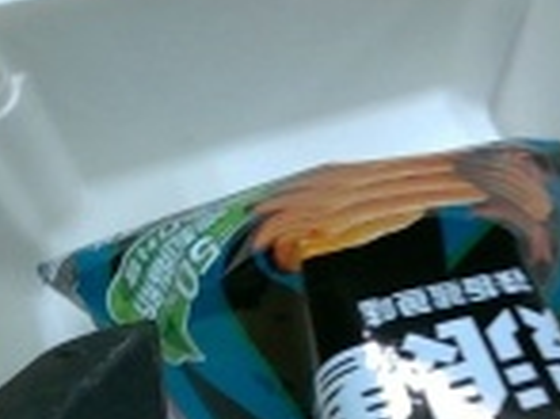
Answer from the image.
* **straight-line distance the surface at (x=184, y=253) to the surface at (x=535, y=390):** 97 mm
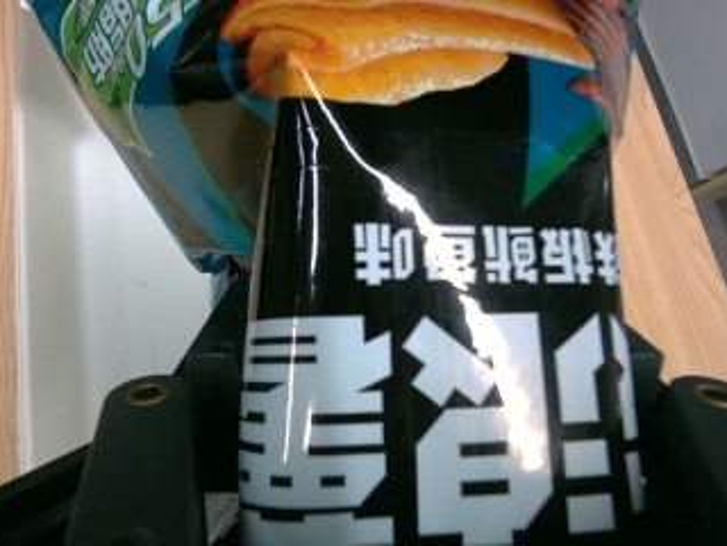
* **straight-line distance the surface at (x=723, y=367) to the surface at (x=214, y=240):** 407 mm
